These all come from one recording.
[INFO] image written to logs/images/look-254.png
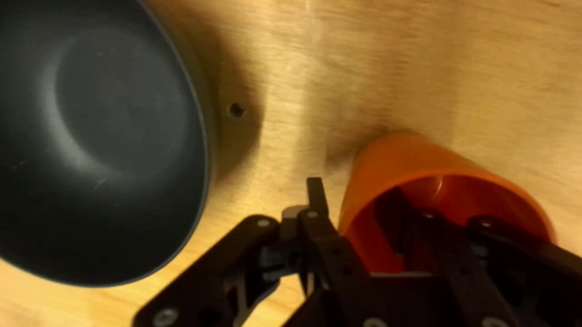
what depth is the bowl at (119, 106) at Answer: About 21.3 cm.
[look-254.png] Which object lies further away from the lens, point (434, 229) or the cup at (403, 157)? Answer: The cup at (403, 157).
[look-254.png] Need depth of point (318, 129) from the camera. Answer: About 19.7 cm.
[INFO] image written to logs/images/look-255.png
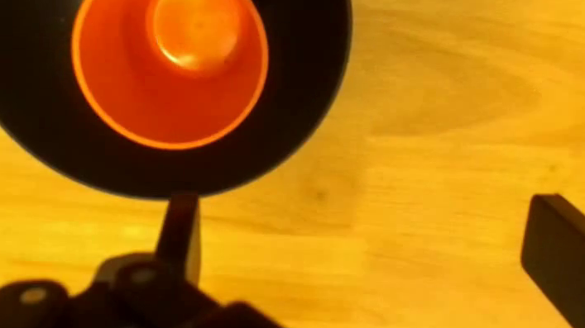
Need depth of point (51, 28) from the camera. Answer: About 30.2 cm.
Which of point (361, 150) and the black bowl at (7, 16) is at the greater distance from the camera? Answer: Point (361, 150).
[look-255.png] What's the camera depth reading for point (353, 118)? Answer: About 35.4 cm.
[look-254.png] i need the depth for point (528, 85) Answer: About 17.0 cm.
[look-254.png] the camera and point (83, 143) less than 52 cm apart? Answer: Yes.
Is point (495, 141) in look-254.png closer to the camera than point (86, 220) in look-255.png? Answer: Yes.
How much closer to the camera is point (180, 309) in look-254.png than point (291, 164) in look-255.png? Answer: 28.7 cm.
